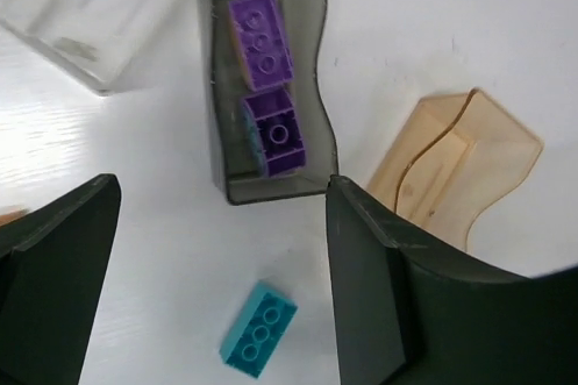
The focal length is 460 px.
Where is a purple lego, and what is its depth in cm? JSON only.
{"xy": [258, 29], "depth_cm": 31.8}
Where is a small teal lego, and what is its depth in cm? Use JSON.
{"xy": [250, 341], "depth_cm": 35.0}
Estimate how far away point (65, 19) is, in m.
0.328
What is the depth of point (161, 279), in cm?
35.0
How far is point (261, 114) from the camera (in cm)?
32.3
